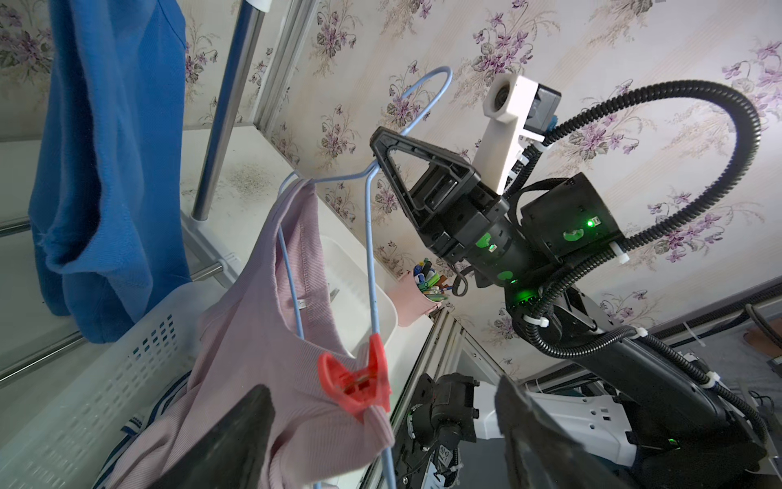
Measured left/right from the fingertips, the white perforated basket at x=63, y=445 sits 0.282 meters left.
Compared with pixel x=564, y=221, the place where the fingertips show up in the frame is lower.
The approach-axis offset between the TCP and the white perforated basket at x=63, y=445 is 0.076 meters.
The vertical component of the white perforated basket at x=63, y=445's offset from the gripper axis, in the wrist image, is 0.169 meters down.
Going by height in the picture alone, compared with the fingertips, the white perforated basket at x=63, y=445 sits lower.
